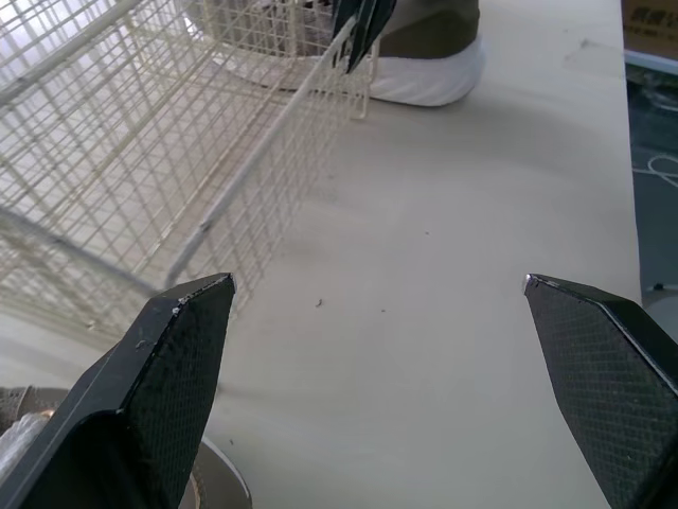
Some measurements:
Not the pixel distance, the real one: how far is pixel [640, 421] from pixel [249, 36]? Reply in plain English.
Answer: The actual distance between pixel [640, 421] and pixel [249, 36] is close to 36.0 cm.
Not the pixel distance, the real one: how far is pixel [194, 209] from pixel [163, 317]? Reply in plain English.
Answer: The actual distance between pixel [194, 209] and pixel [163, 317] is close to 23.5 cm.
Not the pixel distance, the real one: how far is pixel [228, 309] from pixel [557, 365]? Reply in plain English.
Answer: The actual distance between pixel [228, 309] and pixel [557, 365] is close to 7.1 cm.
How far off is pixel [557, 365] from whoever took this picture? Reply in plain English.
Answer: From where the picture was taken, pixel [557, 365] is about 8.7 cm away.
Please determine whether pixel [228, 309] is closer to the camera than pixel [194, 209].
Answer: Yes.
